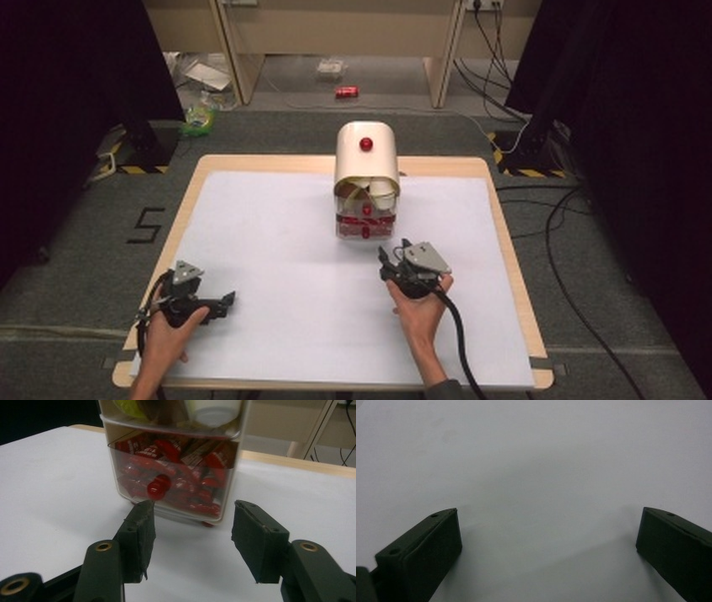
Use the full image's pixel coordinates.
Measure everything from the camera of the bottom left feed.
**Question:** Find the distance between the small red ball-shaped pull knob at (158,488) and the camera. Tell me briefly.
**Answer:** Depth: 15.9 centimeters.

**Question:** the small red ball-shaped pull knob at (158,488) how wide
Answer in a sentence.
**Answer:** I'd put it at 1.6 centimeters.

